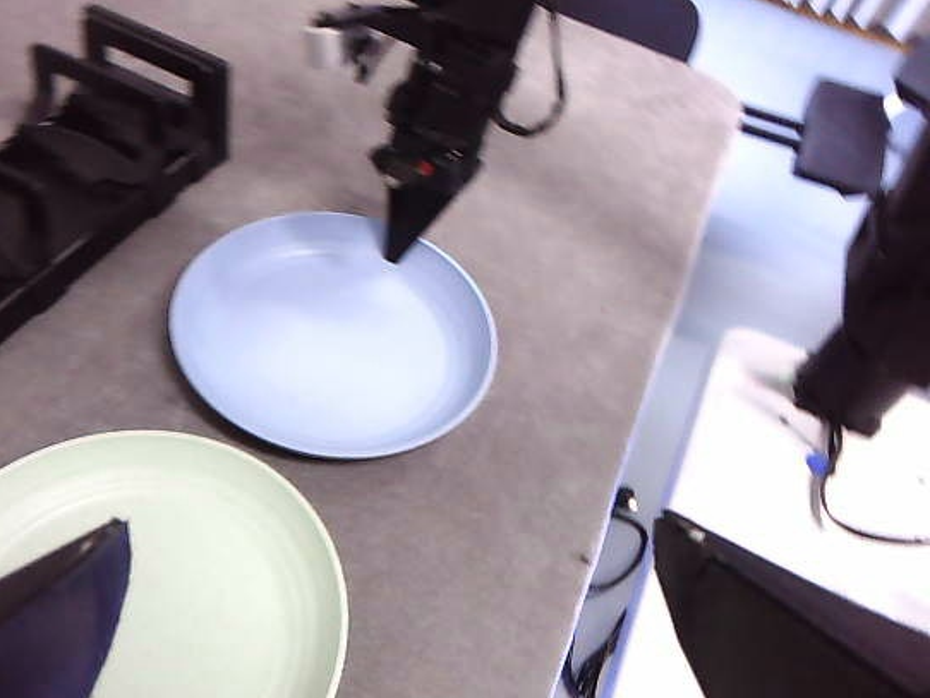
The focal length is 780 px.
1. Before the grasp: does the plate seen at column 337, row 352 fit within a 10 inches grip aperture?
yes
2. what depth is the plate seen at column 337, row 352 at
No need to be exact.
I'd estimate 49 centimetres.
